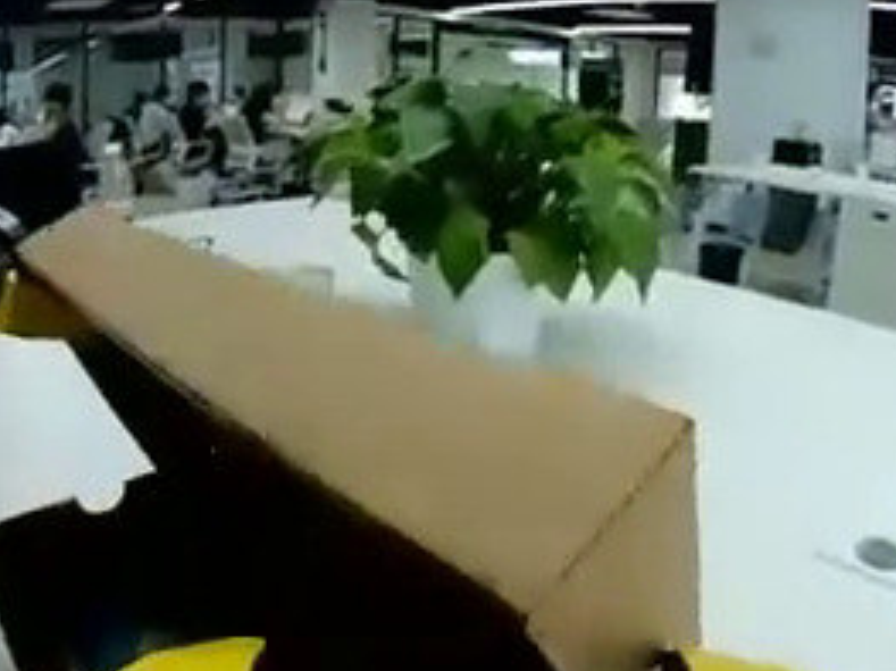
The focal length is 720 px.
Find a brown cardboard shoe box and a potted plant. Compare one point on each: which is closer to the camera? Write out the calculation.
Brown cardboard shoe box: at (448, 529), depth ≈ 9.3 cm
Potted plant: at (516, 195), depth ≈ 65.0 cm
Depths: 9.3 < 65.0
Closer to the camera: brown cardboard shoe box
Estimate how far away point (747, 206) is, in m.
4.43
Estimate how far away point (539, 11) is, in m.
5.72
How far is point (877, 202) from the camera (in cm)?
271.1
